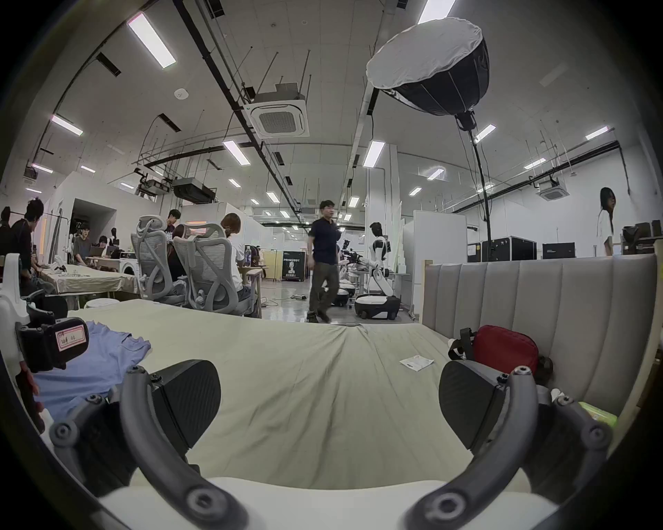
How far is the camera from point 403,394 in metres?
0.404

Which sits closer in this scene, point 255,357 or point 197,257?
point 255,357

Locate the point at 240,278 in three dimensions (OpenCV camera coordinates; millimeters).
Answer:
(-756, 108, 1515)

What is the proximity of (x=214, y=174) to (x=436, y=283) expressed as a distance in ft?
26.209

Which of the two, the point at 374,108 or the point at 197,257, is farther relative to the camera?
the point at 374,108

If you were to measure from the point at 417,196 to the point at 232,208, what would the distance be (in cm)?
678.2

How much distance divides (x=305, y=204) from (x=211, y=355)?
8.014 m

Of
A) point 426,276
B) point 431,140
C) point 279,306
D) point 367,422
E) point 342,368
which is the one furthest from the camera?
point 431,140

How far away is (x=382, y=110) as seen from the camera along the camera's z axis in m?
4.053

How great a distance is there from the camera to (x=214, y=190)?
6.341m

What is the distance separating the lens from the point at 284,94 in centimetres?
229.4

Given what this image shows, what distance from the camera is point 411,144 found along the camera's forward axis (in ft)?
17.516

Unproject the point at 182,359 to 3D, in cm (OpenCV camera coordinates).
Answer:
(-46.2, 29.1, 44.8)

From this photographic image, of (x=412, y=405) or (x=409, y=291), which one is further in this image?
(x=409, y=291)

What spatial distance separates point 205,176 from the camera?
19.508 ft

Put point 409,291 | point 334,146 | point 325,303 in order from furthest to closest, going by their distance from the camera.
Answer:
1. point 334,146
2. point 409,291
3. point 325,303

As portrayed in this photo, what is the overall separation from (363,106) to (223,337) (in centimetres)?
458.0

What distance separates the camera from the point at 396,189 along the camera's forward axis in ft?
19.324

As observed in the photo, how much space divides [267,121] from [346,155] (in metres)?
3.906

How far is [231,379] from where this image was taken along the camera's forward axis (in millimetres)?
421

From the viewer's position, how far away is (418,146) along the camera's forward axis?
5372mm

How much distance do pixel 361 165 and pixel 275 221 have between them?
157.20 inches

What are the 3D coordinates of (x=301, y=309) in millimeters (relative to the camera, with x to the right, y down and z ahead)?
(-535, 794, 3430)
